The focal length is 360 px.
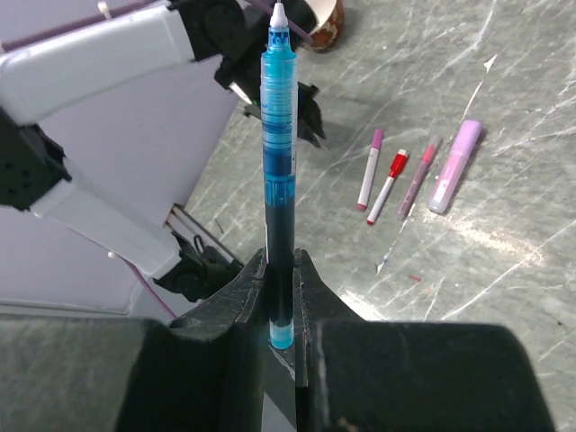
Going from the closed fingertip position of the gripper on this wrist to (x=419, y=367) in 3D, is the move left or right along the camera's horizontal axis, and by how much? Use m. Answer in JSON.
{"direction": "right", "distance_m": 0.016}

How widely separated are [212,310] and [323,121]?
1.841 feet

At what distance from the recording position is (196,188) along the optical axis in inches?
31.80

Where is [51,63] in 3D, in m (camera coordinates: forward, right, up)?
(0.312, -0.217, 0.134)

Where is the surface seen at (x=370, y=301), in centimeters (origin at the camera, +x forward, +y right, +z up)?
(45.7, 9.8, -11.2)

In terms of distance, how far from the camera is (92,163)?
69.3cm

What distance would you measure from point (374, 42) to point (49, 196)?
0.52 m

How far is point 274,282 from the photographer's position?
120mm

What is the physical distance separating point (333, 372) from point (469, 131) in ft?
1.49

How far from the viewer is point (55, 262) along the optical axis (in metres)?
0.71

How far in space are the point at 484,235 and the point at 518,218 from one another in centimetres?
3.8

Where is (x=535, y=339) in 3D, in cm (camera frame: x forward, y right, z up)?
(33.6, 23.2, -12.1)

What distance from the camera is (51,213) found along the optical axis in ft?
1.25

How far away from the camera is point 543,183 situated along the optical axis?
37.1 centimetres

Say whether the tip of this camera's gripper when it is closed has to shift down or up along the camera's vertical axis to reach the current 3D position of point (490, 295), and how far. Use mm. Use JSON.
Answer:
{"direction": "down", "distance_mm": 68}

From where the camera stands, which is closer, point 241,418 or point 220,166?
point 241,418

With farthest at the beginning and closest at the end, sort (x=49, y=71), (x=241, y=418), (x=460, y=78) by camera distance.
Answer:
(x=460, y=78) → (x=49, y=71) → (x=241, y=418)

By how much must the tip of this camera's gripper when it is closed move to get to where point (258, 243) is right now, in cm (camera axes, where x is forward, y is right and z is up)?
(47.3, -5.8, -3.3)

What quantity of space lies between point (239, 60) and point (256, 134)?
33.7cm

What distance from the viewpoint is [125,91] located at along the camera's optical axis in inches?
26.66

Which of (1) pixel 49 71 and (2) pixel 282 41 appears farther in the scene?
(1) pixel 49 71

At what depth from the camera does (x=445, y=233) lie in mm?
421

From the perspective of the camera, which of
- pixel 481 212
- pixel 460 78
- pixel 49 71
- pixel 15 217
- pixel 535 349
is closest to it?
pixel 49 71

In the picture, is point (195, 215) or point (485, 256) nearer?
point (485, 256)

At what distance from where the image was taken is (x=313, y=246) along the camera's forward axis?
543 millimetres

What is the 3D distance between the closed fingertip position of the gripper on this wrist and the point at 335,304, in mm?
65

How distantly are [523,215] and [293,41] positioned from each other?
12.55 inches
